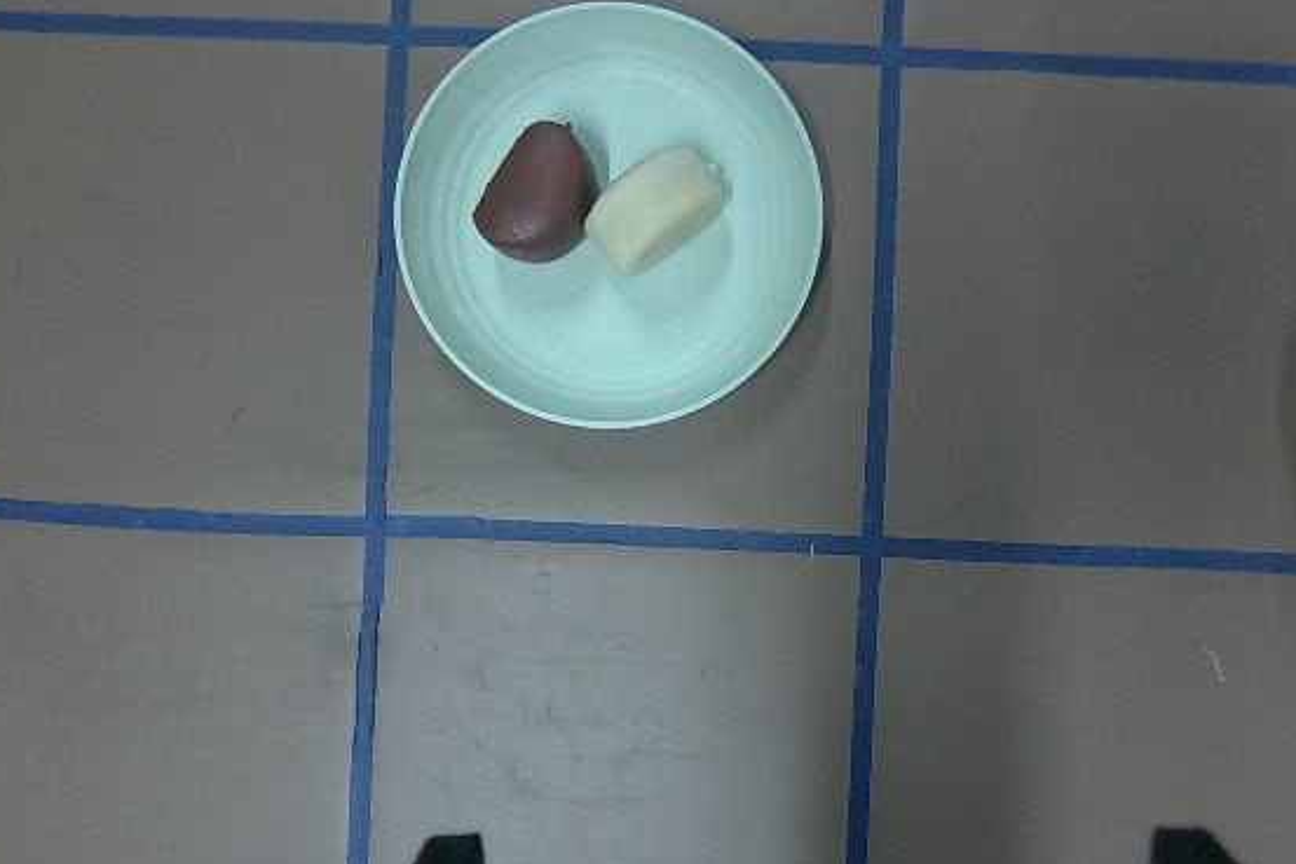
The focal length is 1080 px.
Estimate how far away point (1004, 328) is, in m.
0.529
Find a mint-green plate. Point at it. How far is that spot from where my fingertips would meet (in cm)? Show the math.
Where the fingertips would meet: pixel (809, 856), depth ~ 16.0 cm
Mint-green plate: pixel (570, 340), depth ~ 52.6 cm
Forward = object depth - fingertip depth = 52.6 - 16.0 = 36.6 cm
Right of the fingertips ~ -8.9 cm
Down from the fingertips ~ -11.7 cm
Distance = sqrt(forward**2 + right**2 + down**2) = sqrt(36.6**2 + (-8.9)**2 + (-11.7)**2) = 39.4 cm
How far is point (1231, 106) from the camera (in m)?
0.530
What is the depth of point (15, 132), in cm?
52.9
